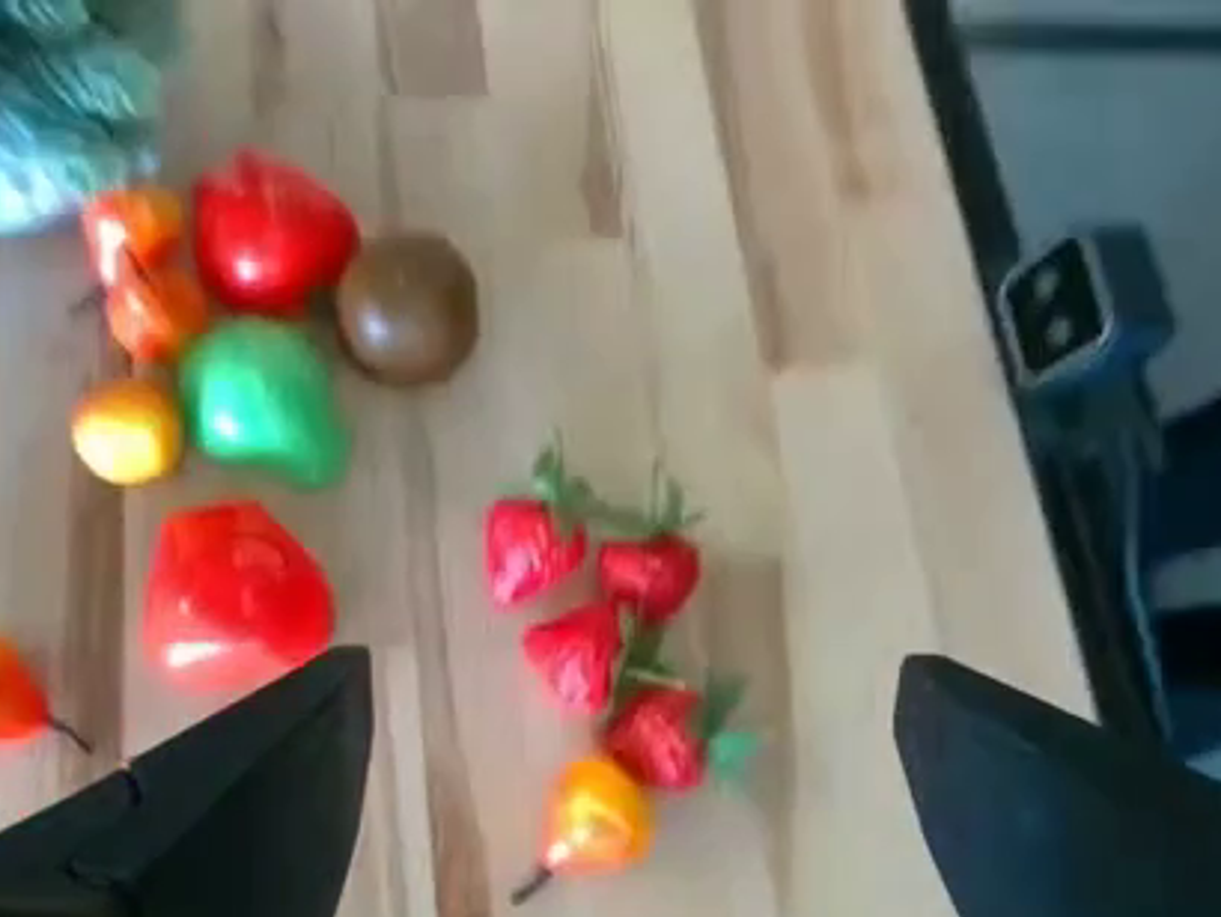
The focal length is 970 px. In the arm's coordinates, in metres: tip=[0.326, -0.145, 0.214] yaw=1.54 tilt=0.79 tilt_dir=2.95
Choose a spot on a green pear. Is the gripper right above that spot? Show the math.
Green pear: pixel (254, 373)
Where the gripper would land: (478, 883)
Gap right in the picture ~ -0.078 m
Gap up in the picture ~ 0.144 m
Picture right, in the arm's axes = (cos(yaw), sin(yaw)) = (cos(1.54), sin(1.54)) = (0.031, 1.000)
Picture up, in the arm's axes = (-sin(yaw), cos(yaw)) = (-1.000, 0.031)
Move = gap right * picture right + gap up * picture up = -0.078 * (0.031, 1.000) + 0.144 * (-1.000, 0.031) = (-0.146, -0.074) m
Goal = tip + move = (0.326, -0.145) + (-0.146, -0.074) = (0.180, -0.219) m
Length of the move = sqrt((-0.146)**2 + (-0.074)**2) = 0.164 m
Lined up (within 0.02 m)? 0.164 >= 0.02, so no
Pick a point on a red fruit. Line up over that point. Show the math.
Red fruit: pixel (573, 644)
Where the gripper would land: (478, 883)
Gap right in the picture ~ 0.022 m
Gap up in the picture ~ 0.065 m
Picture right, in the arm's axes = (cos(yaw), sin(yaw)) = (cos(1.54), sin(1.54)) = (0.031, 1.000)
Picture up, in the arm's axes = (-sin(yaw), cos(yaw)) = (-1.000, 0.031)
Move = gap right * picture right + gap up * picture up = 0.022 * (0.031, 1.000) + 0.065 * (-1.000, 0.031) = (-0.064, 0.024) m
Goal = tip + move = (0.326, -0.145) + (-0.064, 0.024) = (0.262, -0.121) m
Length of the move = sqrt((-0.064)**2 + 0.024**2) = 0.068 m
Lined up already (within 0.02 m)? 0.068 >= 0.02, so no
